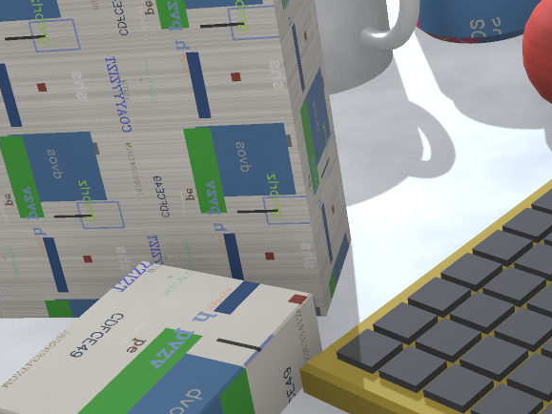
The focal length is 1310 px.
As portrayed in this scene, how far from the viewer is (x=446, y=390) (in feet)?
1.366

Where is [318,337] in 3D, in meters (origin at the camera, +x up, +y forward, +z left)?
(-0.046, 0.462, -0.015)

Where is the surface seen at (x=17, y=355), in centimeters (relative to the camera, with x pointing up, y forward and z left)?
(-5.7, 50.5, 9.9)

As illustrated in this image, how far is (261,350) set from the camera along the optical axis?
430 millimetres

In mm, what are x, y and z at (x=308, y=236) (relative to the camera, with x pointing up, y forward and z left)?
(-11, 477, -12)

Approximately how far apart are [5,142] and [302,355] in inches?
5.38

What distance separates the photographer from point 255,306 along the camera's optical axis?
45.2cm

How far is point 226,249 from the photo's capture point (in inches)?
19.22

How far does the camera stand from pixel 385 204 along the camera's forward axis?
562 mm

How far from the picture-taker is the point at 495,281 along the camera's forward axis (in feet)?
1.529

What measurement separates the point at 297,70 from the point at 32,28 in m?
0.094

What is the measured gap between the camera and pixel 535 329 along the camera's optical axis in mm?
437

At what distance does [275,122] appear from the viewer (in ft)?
1.497

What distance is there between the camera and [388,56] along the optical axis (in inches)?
27.15
